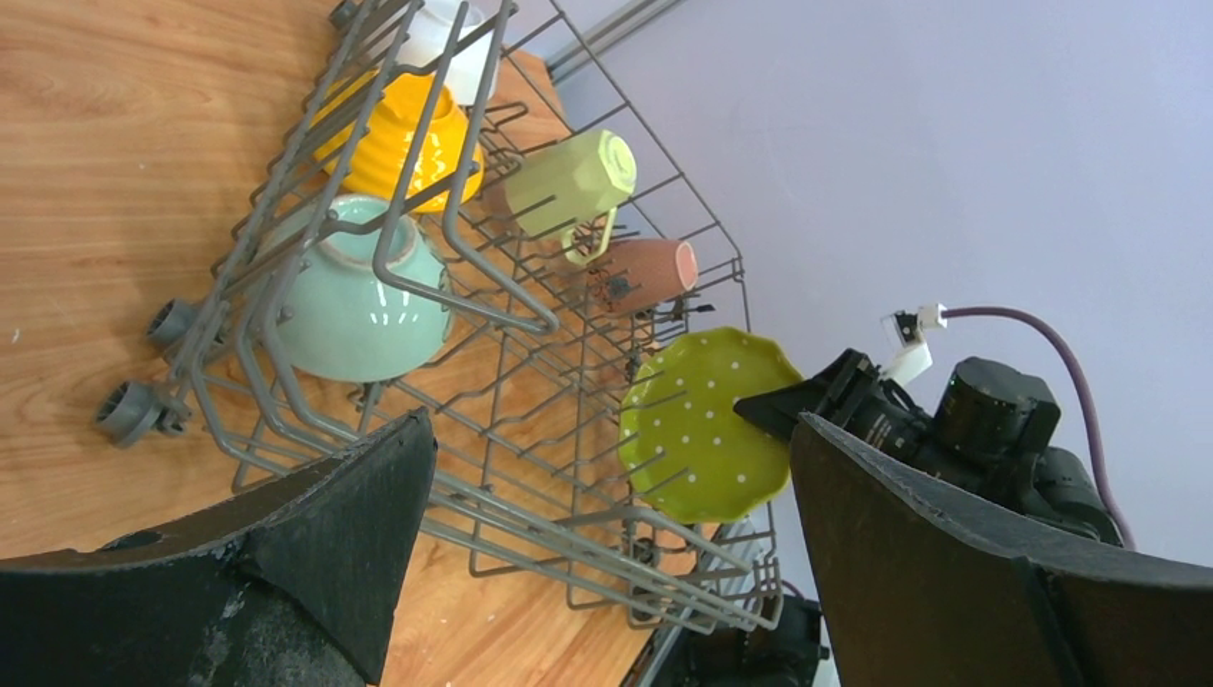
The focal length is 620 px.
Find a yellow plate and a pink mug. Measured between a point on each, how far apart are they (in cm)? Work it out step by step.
Yellow plate: pixel (718, 475), depth ≈ 56.2 cm
Pink mug: pixel (645, 271), depth ≈ 65.3 cm
Offset in the image plane ≈ 20.7 cm
Depth offset = 65.3 - 56.2 = 9.1 cm
Total distance = √(offset in the image plane² + depth offset²) = √(20.7² + 9.1²) = 22.6 cm
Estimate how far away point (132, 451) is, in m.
0.311
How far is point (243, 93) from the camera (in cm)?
43.7
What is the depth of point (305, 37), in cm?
50.5
